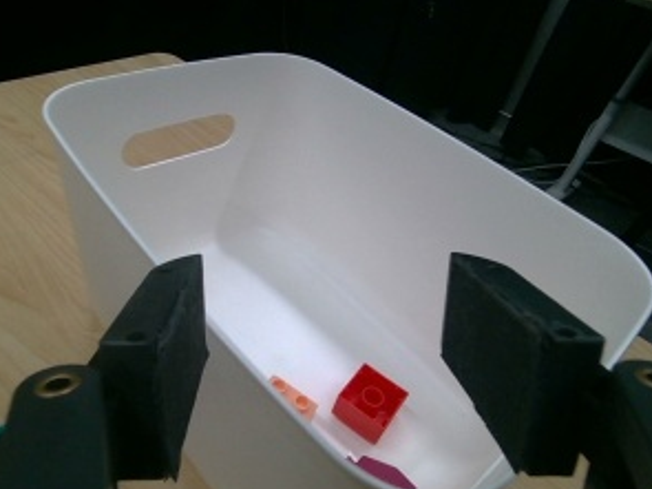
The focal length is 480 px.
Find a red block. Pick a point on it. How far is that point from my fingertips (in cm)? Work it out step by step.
Where the fingertips would meet: pixel (322, 282), depth ~ 11.2 cm
Red block: pixel (372, 399), depth ~ 28.6 cm
Ahead = object depth - fingertip depth = 28.6 - 11.2 = 17.4 cm
Right of the fingertips ~ 4.4 cm
Down from the fingertips ~ 8.0 cm
Distance = sqrt(ahead**2 + right**2 + down**2) = sqrt(17.4**2 + 4.4**2 + 8.0**2) = 19.6 cm
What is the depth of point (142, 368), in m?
0.067
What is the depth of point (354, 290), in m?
0.355
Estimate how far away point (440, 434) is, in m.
0.292
